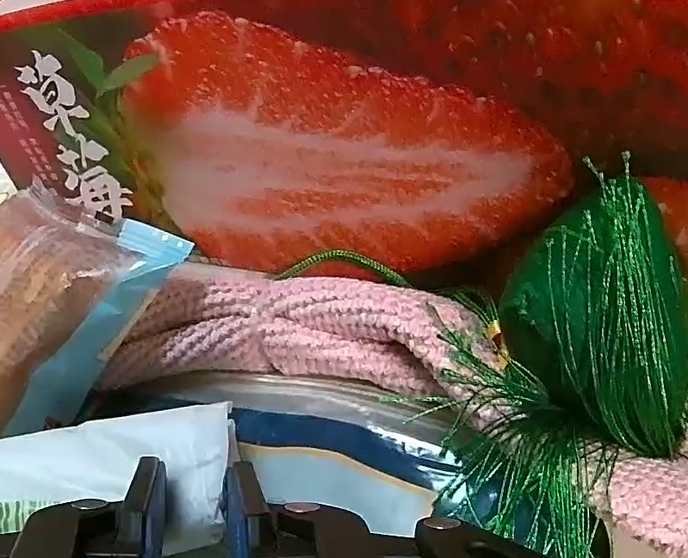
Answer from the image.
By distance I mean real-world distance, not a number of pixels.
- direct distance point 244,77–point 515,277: 4.0 inches
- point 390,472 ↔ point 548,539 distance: 2.0 inches
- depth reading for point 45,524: 3.1 inches
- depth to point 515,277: 6.8 inches
